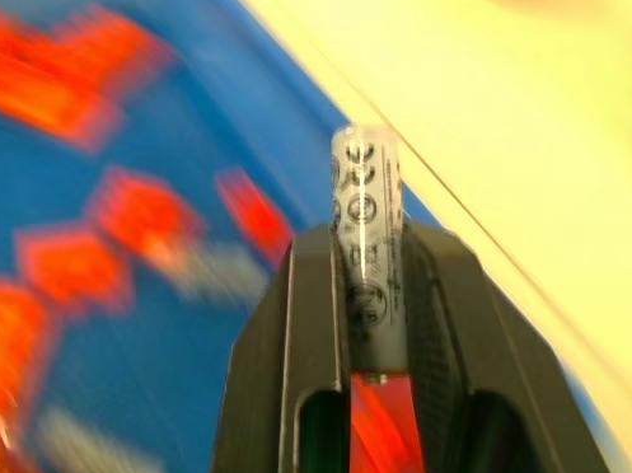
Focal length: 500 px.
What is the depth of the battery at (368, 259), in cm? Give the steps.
True size ≈ 4.9 cm
Opposite edges: (365, 126), (371, 377)
Apparent size = √((371 - 365)² + (377 - 126)²) = 251 px
Depth = focal length · true size / apparent size = 500 · 4.9 / 251 = 9.8 cm
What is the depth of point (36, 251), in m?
0.196
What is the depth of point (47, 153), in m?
0.226
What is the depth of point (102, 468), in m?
0.158
